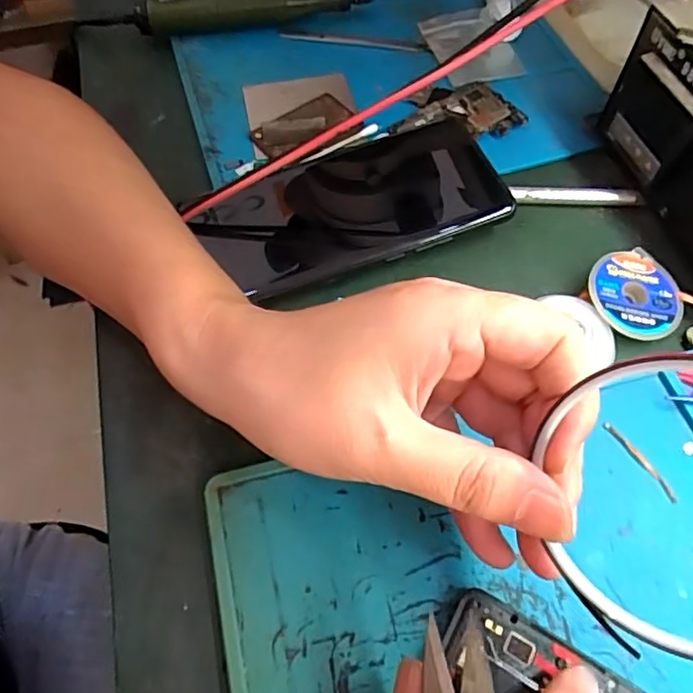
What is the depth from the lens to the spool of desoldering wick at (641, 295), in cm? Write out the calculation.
Edges: (587, 291), (680, 291)
Physical span across the view ≈ 4.4 cm
Span in pixels = 680 − 587 = 93 px
Focal length ≈ 590 px
Depth = focal length × physical span / span in pixels = 590 × 4.4 / 93 = 27.9 cm
